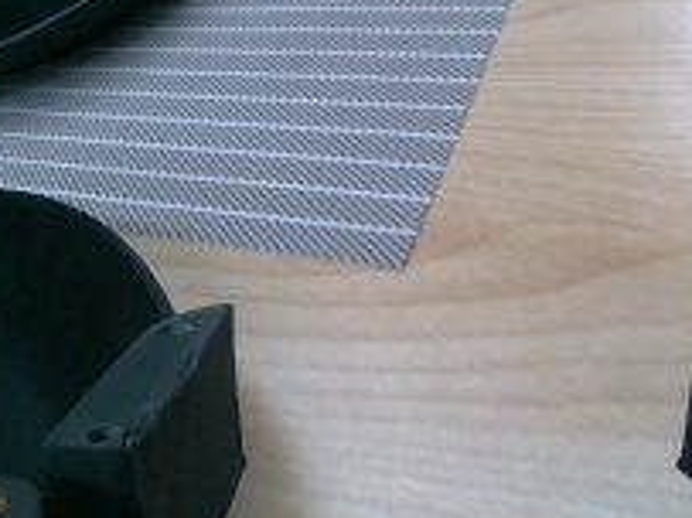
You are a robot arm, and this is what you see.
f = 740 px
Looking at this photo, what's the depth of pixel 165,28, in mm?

Approximately 315 mm.

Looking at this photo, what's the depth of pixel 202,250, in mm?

Approximately 228 mm.

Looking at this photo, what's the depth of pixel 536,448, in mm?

Approximately 159 mm.

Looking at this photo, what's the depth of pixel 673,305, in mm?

Approximately 170 mm.

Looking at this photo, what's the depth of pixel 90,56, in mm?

Approximately 318 mm.

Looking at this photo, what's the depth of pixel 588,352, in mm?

Approximately 170 mm.

